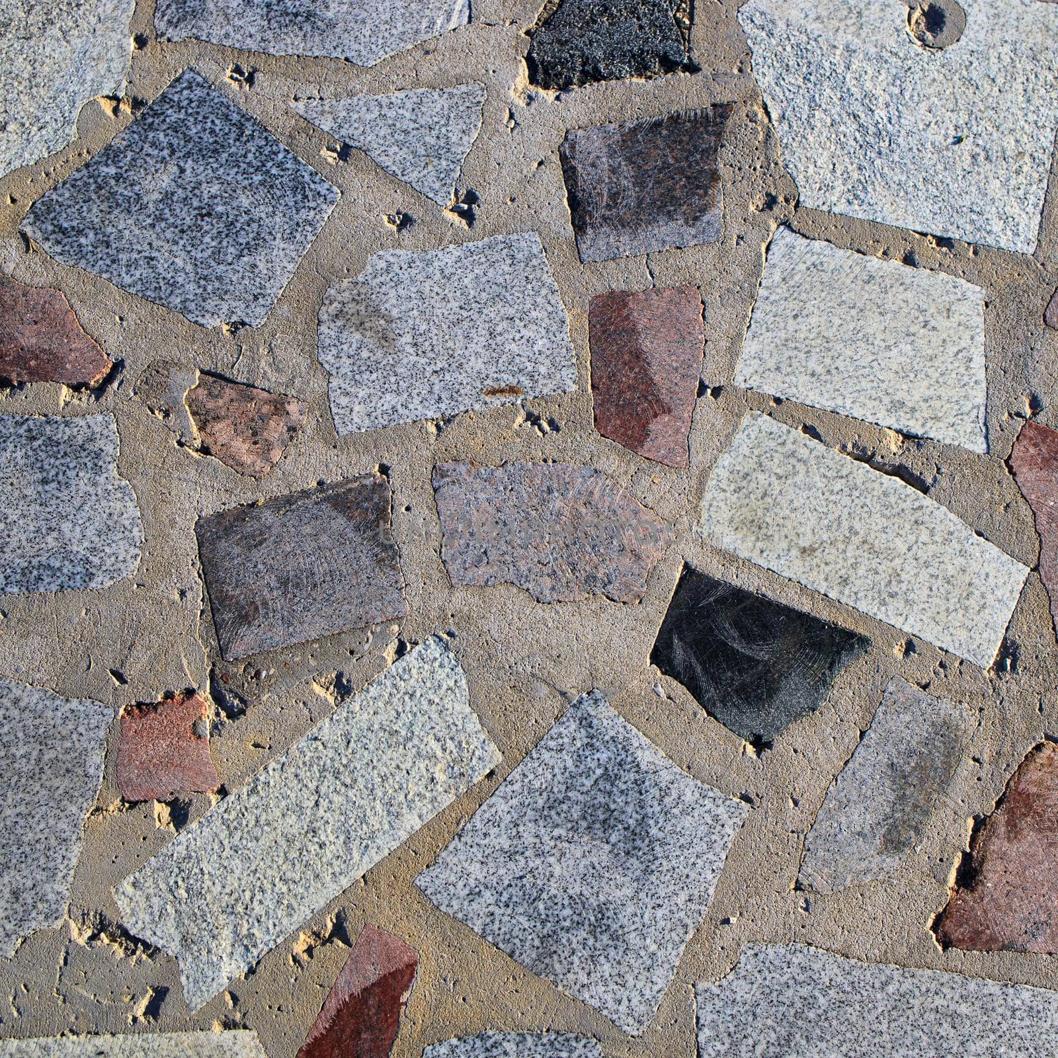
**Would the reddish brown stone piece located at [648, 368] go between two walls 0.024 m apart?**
nope

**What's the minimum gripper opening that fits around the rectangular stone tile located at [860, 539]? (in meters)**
about 0.071 m

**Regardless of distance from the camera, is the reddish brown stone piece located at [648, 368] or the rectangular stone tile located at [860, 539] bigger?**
the rectangular stone tile

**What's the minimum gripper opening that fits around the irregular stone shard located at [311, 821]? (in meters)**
about 0.074 m

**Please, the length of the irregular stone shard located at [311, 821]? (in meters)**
about 0.208 m

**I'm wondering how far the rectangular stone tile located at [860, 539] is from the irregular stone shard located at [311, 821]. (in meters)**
about 0.328 m

